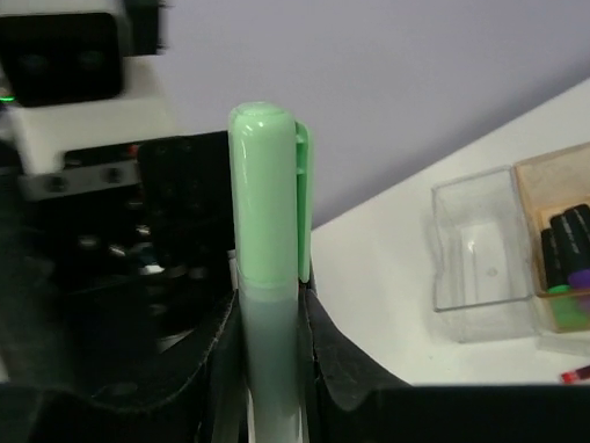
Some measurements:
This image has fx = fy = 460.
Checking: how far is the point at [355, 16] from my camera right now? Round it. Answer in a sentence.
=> In camera coordinates, the point at [355, 16] has a depth of 0.51 metres.
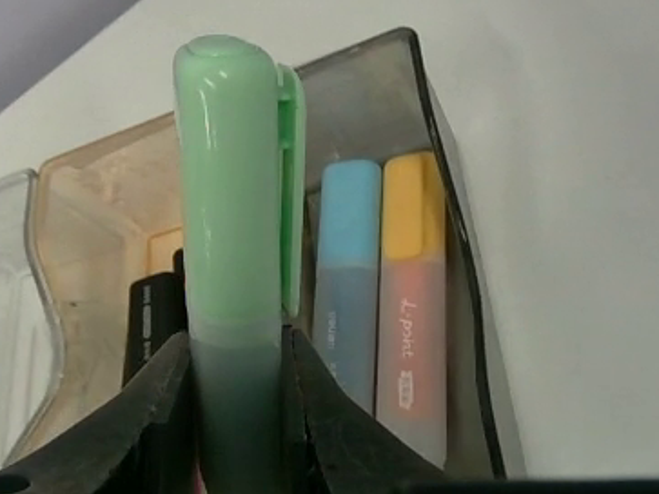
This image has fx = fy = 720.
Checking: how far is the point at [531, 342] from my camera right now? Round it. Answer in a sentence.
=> In camera coordinates, the point at [531, 342] has a depth of 0.24 metres.
